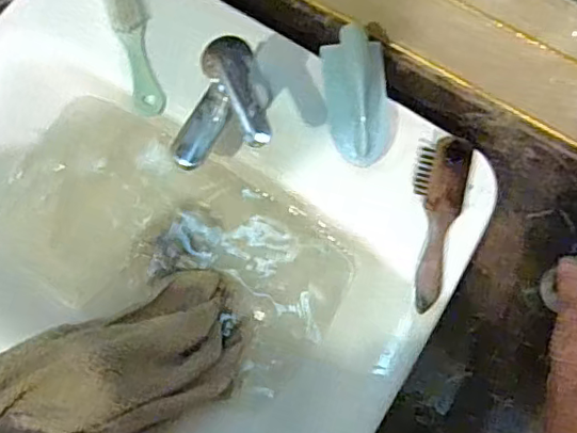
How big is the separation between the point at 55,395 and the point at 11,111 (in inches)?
13.62

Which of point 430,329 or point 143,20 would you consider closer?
point 430,329

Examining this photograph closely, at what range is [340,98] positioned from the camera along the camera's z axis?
589 mm

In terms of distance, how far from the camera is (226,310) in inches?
24.78

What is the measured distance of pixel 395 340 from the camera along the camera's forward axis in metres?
0.59

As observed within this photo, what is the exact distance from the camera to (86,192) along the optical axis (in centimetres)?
67.7

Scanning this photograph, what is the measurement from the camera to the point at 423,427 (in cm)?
64.9

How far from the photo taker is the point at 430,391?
0.66m

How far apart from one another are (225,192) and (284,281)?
123 mm

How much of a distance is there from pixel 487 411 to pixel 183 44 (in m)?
0.51

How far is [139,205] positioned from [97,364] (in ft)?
0.82

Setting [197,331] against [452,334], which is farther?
[452,334]

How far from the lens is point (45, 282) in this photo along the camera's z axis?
2.145 ft

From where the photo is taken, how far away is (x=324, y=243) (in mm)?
656

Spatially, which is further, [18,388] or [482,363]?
[482,363]

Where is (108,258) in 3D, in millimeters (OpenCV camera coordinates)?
(-191, 45, 663)

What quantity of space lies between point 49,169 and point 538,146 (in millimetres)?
522

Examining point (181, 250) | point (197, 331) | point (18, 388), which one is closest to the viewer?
point (18, 388)

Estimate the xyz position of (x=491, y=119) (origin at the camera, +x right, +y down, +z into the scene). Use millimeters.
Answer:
(214, -102, 643)

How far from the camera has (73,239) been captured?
668 millimetres

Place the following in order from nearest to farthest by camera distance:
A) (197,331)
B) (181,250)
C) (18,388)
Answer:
(18,388) → (197,331) → (181,250)

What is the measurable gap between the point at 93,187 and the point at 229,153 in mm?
164

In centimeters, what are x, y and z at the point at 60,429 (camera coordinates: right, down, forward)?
(-15.7, 14.6, 43.2)
